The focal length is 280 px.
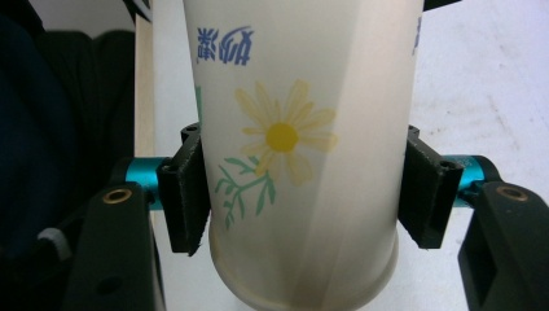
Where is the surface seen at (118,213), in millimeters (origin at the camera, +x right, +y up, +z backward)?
(-36, -13, -64)

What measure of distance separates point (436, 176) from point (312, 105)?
43 mm

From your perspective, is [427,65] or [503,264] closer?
[503,264]

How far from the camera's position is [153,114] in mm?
194

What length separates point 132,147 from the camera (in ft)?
0.967

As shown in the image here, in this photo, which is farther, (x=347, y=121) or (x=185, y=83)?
(x=185, y=83)

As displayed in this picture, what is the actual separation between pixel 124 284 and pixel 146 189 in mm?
38

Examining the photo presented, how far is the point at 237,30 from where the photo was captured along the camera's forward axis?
0.198ft

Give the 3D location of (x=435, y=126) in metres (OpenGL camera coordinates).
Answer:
(0.122, 0.022, -0.212)

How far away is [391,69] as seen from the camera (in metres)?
0.064

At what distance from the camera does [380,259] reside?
0.284 feet

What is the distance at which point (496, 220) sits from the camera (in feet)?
0.202

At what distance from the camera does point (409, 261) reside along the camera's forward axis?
0.178 meters

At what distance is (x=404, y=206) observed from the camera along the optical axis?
0.094 metres

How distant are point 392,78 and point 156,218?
0.155 metres

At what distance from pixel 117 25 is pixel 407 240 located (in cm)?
112.2

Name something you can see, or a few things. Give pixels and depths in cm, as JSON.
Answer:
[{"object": "white paper cup", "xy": [291, 141], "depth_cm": 6.7}]

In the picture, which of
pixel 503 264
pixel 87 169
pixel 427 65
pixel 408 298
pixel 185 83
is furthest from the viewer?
pixel 87 169
